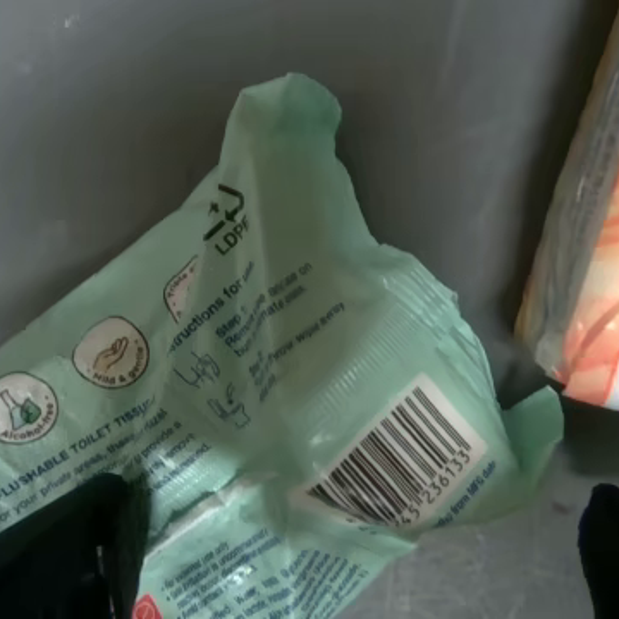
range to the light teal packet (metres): 0.086
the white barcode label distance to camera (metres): 0.085
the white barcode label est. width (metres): 0.023
